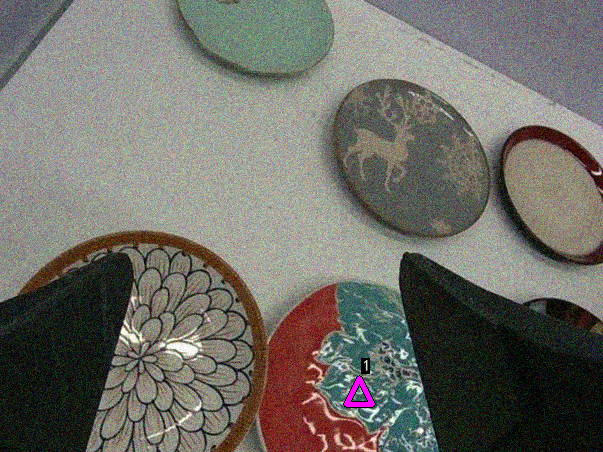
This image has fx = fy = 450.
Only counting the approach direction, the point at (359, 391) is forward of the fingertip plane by 1.9 inches.
